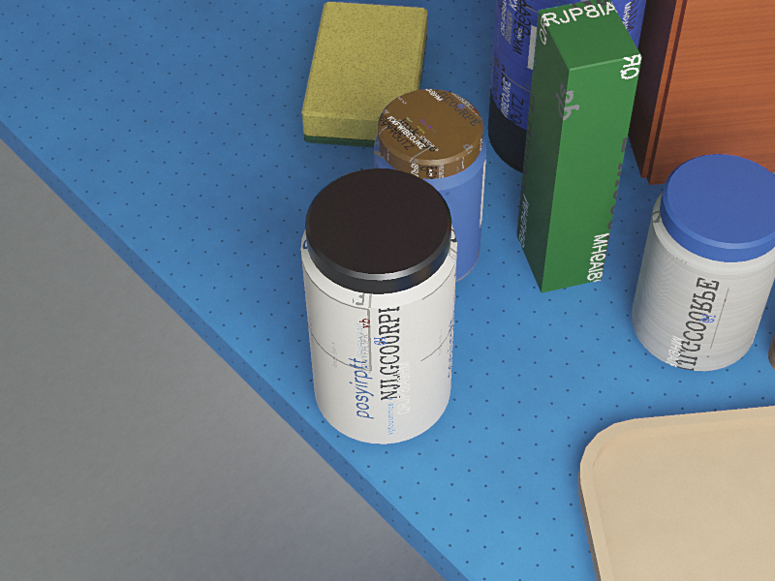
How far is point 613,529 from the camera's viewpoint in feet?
2.42

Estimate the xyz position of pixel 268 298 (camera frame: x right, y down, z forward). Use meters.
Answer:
(-0.071, 0.005, 0.836)

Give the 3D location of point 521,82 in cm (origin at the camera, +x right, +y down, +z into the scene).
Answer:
(8.1, -12.5, 83.7)

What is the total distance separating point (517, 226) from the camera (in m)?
0.85

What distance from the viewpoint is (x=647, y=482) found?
0.75 m

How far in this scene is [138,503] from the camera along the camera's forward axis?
1793mm

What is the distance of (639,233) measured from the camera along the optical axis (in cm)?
86.4

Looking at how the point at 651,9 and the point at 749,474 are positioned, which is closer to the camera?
the point at 749,474

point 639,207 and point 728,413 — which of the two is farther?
point 639,207

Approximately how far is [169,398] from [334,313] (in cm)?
124.5

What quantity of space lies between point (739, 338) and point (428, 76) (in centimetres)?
29.8

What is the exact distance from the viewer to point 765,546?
729mm

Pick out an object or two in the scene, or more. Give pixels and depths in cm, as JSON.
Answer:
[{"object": "sponge", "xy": [361, 70], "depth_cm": 91.5}, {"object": "box", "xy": [575, 140], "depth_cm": 73.4}]

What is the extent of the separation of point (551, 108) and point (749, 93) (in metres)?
0.17

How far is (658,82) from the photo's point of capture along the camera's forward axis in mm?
830

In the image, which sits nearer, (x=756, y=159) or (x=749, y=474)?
(x=749, y=474)

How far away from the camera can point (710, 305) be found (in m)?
0.74

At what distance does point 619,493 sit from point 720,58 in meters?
0.26
